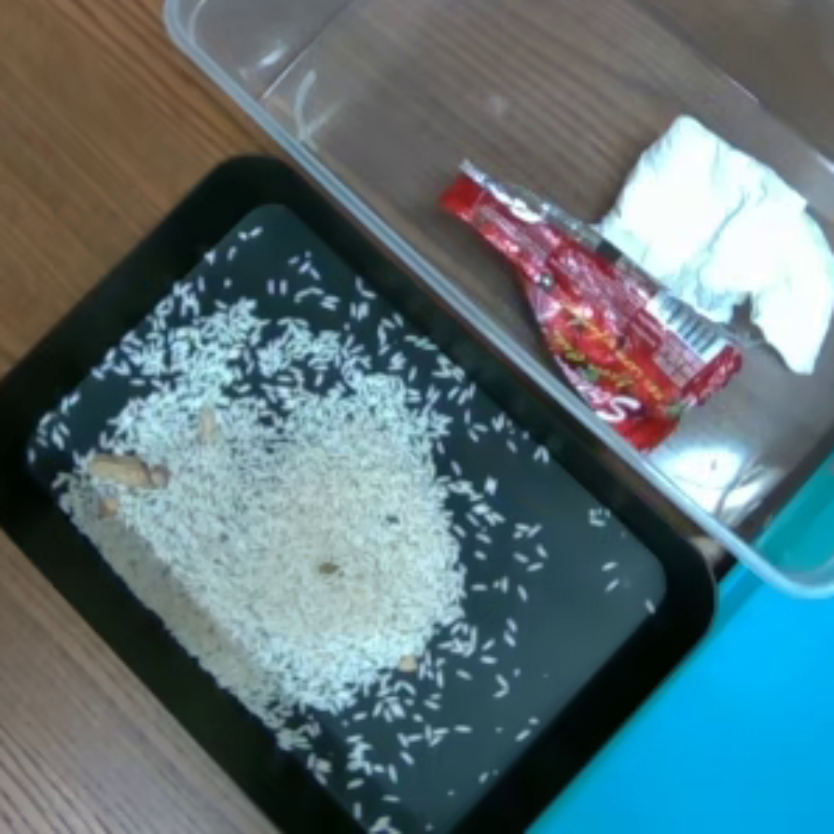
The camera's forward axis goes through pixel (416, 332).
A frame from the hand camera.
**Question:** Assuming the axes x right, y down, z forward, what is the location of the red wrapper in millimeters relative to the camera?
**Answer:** (91, 9, 363)

